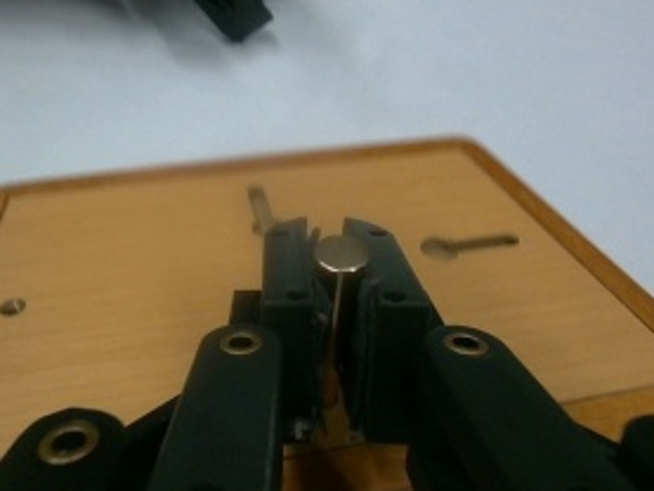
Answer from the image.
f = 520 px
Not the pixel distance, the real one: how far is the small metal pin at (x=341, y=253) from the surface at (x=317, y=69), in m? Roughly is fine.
0.18 m

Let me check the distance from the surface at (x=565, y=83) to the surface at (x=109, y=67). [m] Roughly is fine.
0.22 m

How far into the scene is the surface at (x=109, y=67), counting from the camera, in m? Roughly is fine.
0.23 m

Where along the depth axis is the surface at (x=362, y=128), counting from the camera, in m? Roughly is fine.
0.23 m

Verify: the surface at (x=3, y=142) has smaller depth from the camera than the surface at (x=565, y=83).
Yes

